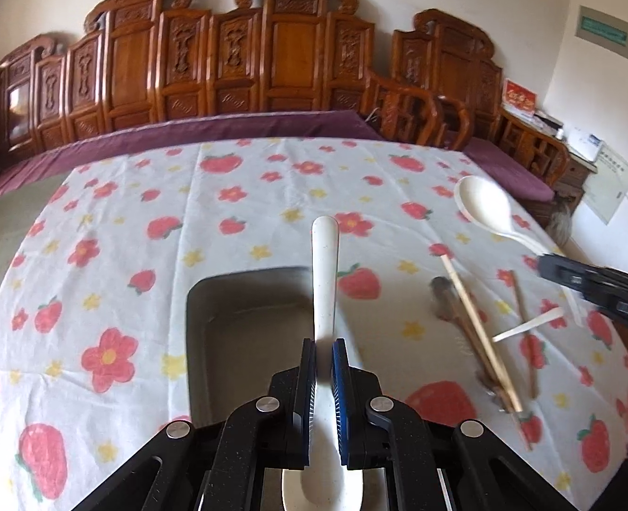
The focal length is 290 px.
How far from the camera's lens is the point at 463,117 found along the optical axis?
74.0 centimetres

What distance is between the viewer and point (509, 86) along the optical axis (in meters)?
1.186

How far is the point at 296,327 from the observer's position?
267 millimetres

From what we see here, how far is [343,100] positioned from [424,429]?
4.316 feet

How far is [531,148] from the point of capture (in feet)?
3.507

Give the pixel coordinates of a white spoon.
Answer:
(324, 285)

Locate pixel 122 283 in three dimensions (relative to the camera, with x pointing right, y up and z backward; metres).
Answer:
(-0.224, -0.029, -0.284)

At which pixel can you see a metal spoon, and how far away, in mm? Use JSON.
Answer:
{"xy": [447, 292], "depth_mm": 301}

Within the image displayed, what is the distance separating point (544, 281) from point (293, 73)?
3.786 ft

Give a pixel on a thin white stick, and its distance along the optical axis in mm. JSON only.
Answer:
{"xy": [530, 325], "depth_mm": 251}

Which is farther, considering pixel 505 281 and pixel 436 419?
pixel 505 281

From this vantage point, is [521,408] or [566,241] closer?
[521,408]

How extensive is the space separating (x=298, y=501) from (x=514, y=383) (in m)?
0.265

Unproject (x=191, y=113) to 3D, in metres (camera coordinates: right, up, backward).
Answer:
(-0.516, 0.606, -1.043)

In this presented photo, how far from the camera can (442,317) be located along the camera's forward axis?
29.5cm

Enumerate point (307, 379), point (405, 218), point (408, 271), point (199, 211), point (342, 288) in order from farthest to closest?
point (405, 218) > point (199, 211) > point (408, 271) > point (342, 288) > point (307, 379)

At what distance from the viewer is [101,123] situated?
3.048 feet

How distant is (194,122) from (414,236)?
3.245 ft

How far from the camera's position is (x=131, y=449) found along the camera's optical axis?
0.162m

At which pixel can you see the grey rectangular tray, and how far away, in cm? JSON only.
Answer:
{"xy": [212, 312], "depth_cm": 25.0}

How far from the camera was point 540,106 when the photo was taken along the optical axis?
4.327 feet
